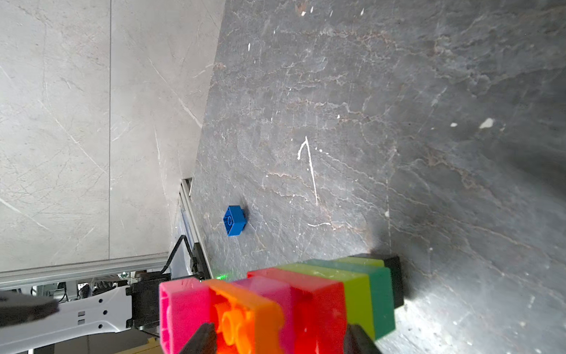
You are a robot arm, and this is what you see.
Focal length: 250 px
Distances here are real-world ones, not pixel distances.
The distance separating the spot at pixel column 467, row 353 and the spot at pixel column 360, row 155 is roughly 0.14 m.
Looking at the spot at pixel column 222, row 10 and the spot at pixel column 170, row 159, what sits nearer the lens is the spot at pixel column 222, row 10.
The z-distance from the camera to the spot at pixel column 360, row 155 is 0.21 m.
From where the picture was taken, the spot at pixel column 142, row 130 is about 0.60 m away.
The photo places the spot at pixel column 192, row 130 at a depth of 0.65 m.
